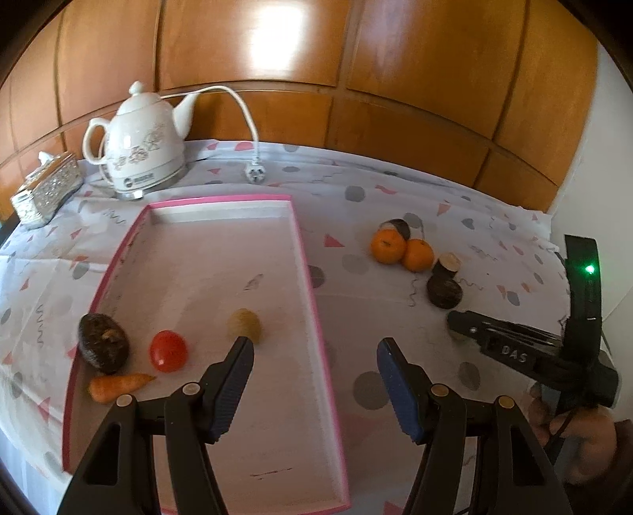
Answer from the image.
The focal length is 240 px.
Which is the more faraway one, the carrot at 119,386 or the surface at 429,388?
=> The carrot at 119,386.
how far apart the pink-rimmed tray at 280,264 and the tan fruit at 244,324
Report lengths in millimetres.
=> Approx. 87 mm.
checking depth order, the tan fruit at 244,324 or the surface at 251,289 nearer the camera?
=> The tan fruit at 244,324.
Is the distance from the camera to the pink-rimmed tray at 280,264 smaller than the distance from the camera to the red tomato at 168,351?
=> No.
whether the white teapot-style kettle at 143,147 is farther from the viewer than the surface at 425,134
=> No.
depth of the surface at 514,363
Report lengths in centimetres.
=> Approx. 10.9 cm.
